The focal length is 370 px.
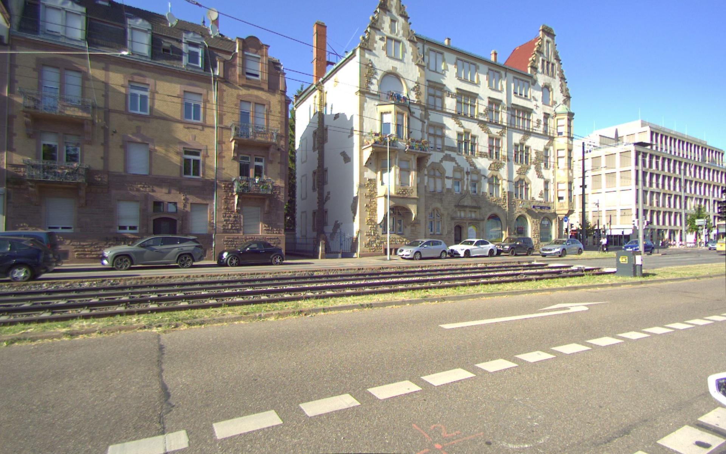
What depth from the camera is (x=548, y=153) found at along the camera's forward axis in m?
42.4

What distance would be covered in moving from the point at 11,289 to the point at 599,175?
9142 centimetres

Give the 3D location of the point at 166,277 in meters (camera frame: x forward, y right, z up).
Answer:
(12.44, -6.67, -1.52)

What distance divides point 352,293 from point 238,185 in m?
17.8

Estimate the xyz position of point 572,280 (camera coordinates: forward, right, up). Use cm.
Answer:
(1041, 578, -137)

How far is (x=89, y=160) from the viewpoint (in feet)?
68.3

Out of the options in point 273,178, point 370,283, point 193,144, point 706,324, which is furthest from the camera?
point 273,178

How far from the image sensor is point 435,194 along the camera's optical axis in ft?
110

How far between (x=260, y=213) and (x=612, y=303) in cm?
2182

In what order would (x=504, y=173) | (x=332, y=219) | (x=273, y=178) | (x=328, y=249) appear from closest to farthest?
1. (x=273, y=178)
2. (x=328, y=249)
3. (x=332, y=219)
4. (x=504, y=173)

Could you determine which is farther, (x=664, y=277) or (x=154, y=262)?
(x=154, y=262)

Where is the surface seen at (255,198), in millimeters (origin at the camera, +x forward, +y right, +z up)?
(25363, -7503, 2054)

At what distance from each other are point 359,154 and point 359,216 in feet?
15.4

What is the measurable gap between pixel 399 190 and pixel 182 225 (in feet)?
52.3

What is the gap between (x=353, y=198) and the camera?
2971 cm

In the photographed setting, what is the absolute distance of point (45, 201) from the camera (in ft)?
65.8

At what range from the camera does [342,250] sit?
29.5 metres

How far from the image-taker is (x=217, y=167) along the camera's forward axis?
79.1 feet

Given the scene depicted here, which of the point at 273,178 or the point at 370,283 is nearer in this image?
the point at 370,283

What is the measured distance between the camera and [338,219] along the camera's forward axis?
105 feet

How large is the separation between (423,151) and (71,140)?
23.8m

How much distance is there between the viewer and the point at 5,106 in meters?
19.0

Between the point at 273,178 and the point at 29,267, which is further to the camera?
the point at 273,178
